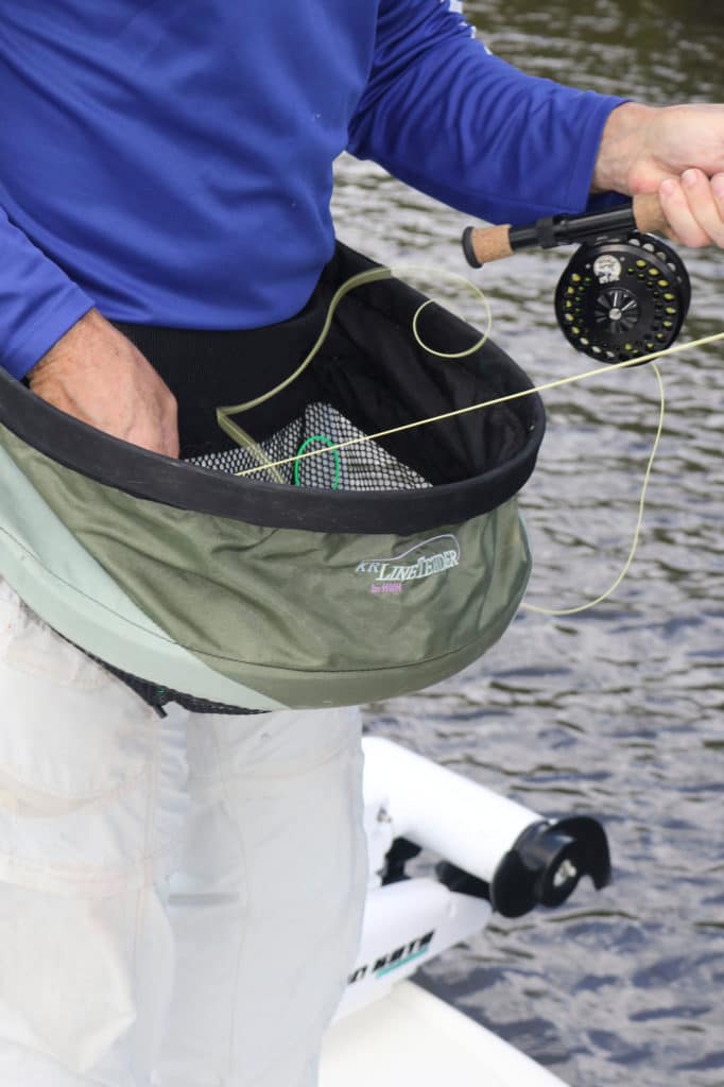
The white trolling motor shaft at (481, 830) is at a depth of 2.644 meters.
